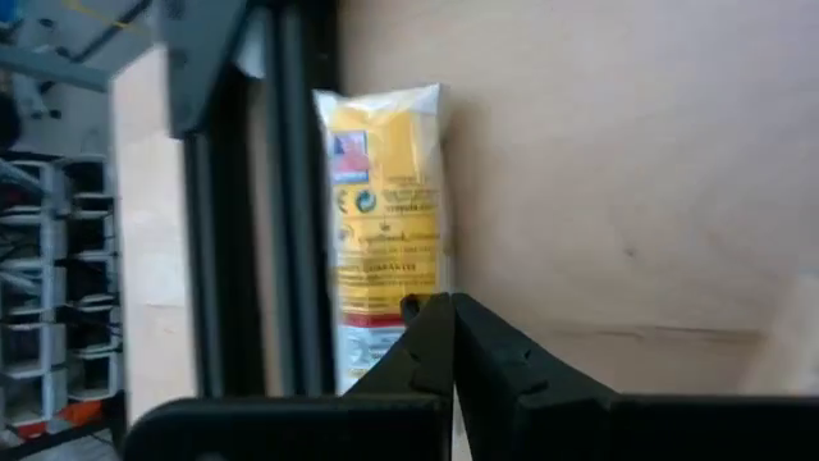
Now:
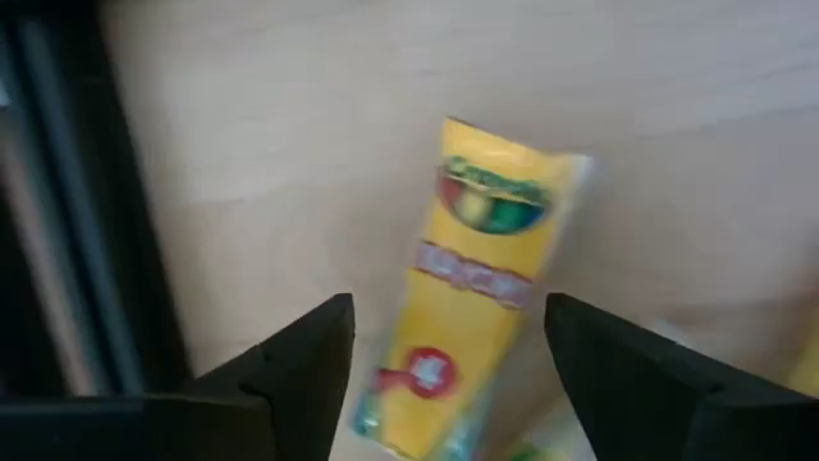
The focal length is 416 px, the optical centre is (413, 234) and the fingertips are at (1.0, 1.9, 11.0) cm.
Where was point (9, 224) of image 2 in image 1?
[245, 178]
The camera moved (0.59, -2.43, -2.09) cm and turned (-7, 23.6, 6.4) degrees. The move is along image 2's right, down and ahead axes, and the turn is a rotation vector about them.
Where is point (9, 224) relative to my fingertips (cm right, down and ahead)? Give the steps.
Match in image 1: (245, 178)
Lens distortion: small
Corrected for the turn = (245, 178) rotated by (7, -23.6, -6.4) degrees = (-33, 135)
Parallax in y = 135 - 224 = -89 px
Pixels from centre = 135 - 234 = -99 px
Depth = (focal length · move down - pixels from centre · move ahead) / parallax = (416 · (-2.43) - (-99) · (-2.09)) / (-89) = (-1010.88 - 206.91) / (-89) = -1217.79 / (-89) = 13.7 cm
Right of the camera ≈ -13.5 cm
Down from the camera ≈ -0.3 cm
Offset = (right, down, depth) - fingertips = (-13.5, -0.3, 13.7) - (1.0, 1.9, 11.0) = (-14.5, -2.2, 2.7) cm
Between the fingers? no
